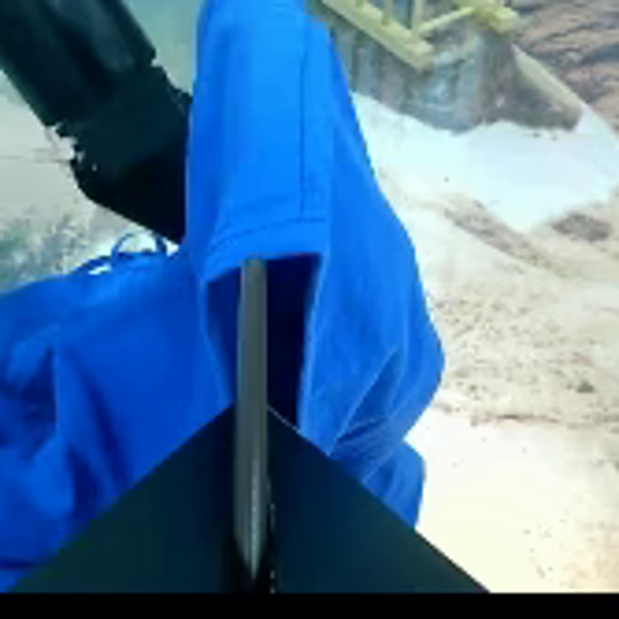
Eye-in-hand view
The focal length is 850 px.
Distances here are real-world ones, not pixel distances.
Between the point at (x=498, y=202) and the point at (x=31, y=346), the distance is 0.378 m.
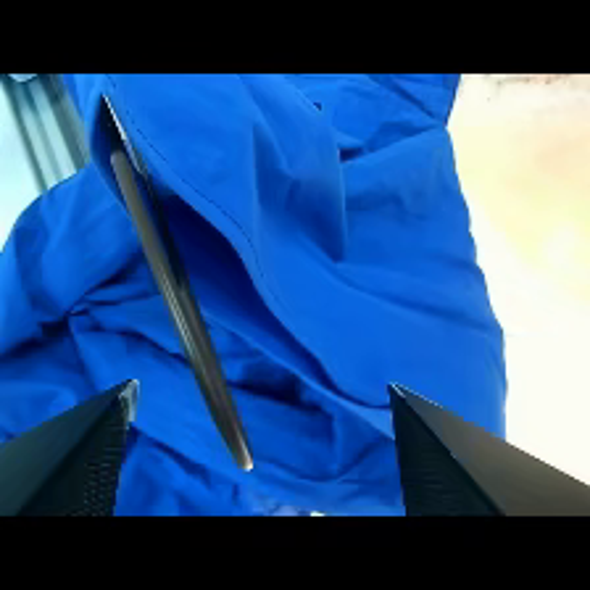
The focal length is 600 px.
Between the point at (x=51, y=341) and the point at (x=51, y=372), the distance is 0.034 m.
